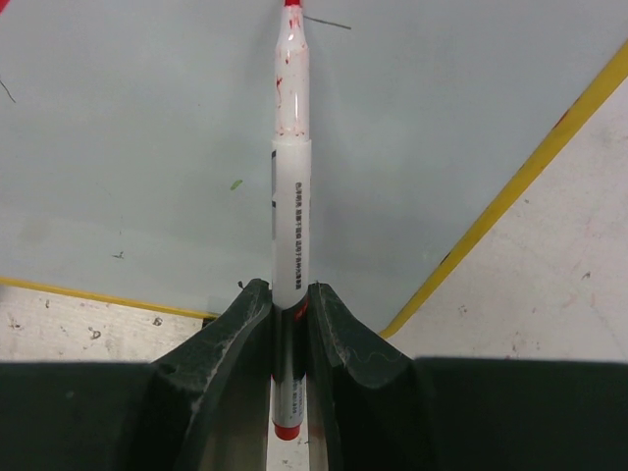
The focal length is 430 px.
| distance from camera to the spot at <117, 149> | 138 millimeters |
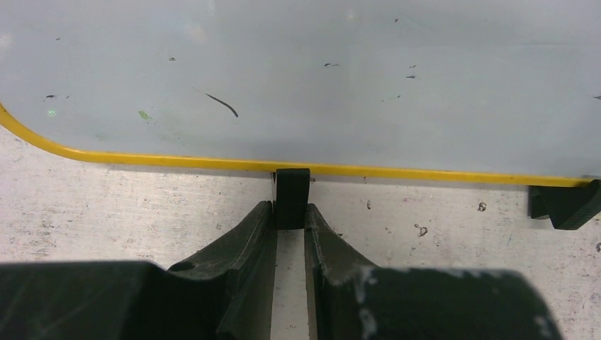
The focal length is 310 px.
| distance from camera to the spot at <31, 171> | 140 millimeters |
